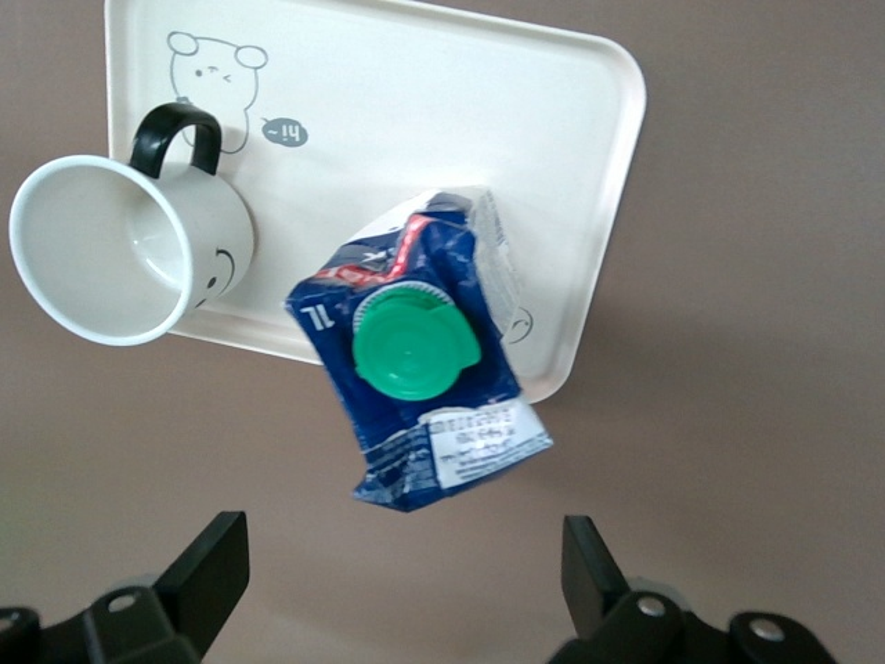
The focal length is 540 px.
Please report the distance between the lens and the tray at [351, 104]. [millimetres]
314mm
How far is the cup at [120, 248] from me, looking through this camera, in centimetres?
33.2cm
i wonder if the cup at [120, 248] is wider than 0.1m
nope
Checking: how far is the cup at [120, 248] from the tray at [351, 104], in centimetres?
17.0cm
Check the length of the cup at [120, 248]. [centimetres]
11.9cm
